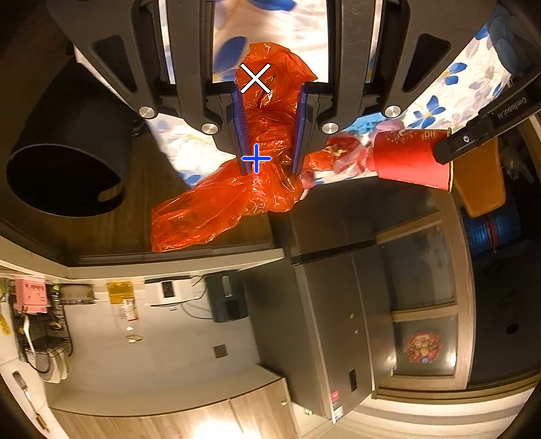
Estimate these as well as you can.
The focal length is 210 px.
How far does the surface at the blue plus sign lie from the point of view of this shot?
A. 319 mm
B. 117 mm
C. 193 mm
B. 117 mm
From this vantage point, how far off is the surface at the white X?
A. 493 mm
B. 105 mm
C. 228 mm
B. 105 mm
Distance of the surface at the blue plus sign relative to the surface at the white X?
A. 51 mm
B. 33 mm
A. 51 mm
